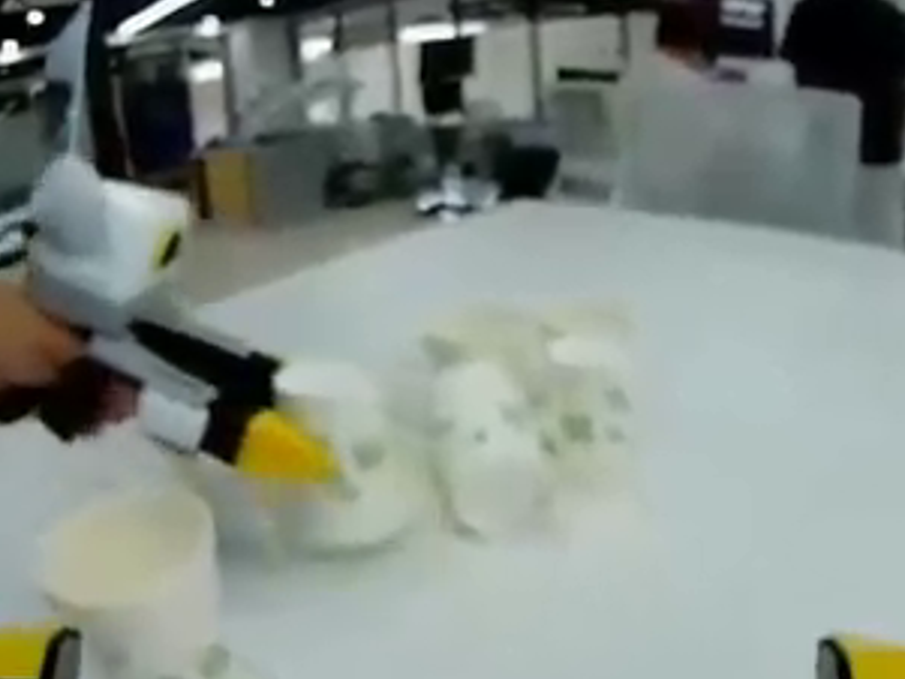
1. what is distance of the white paper cup at x=488, y=458 to the camera
In m, please. Roughly is fine.
0.32
2. gripper aperture needed for the white paper cup at x=488, y=458? In m, please. Roughly is fine.
0.06
3. Need the white paper cup at x=488, y=458's length. In m, please. Roughly is fine.
0.10
